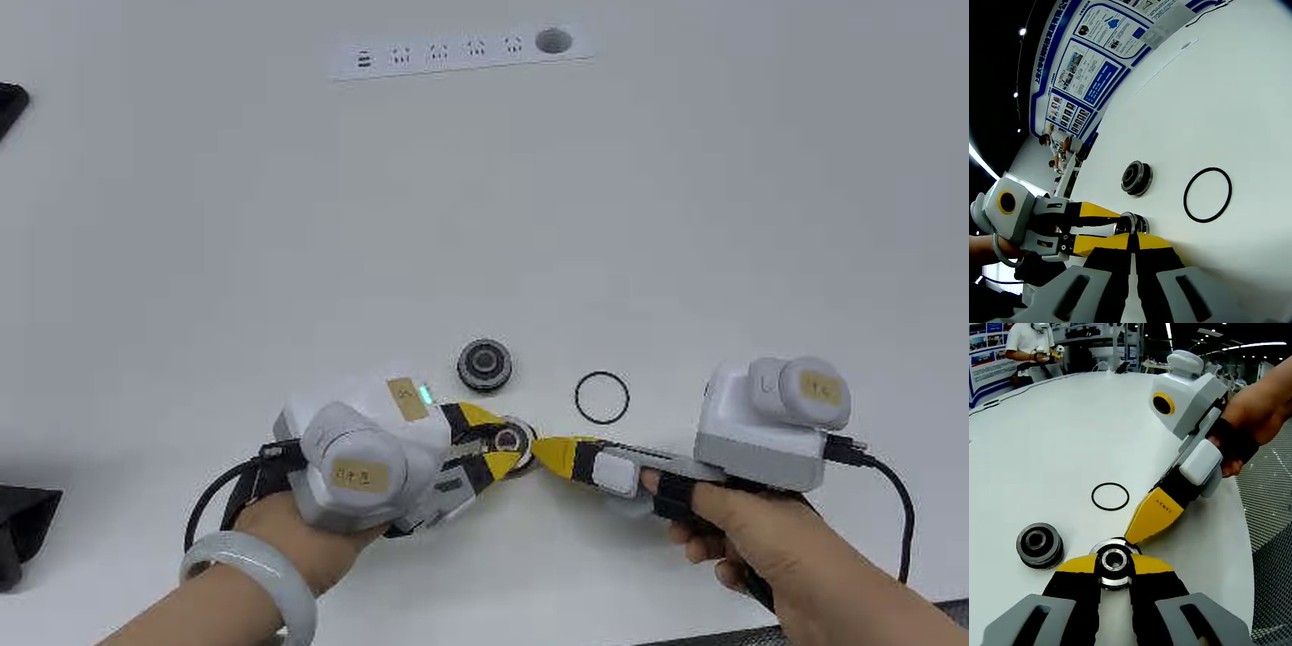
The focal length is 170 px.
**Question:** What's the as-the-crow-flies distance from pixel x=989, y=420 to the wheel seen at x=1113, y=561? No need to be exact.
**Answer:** 611 mm

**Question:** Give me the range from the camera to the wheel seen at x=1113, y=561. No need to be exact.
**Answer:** 127 mm

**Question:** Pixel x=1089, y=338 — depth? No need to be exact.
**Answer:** 1682 mm

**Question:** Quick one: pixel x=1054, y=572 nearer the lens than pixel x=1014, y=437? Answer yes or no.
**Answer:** Yes

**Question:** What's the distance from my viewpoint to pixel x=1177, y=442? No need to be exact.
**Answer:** 312 mm

